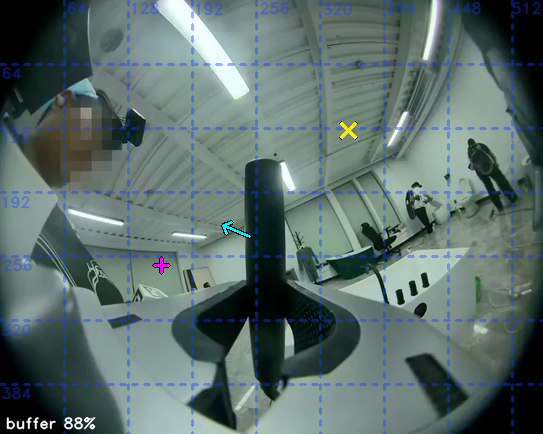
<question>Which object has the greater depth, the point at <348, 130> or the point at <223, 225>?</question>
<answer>point at <223, 225></answer>
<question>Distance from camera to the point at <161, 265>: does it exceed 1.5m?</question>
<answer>yes</answer>
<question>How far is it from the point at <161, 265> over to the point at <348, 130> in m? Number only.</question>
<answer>6.37</answer>
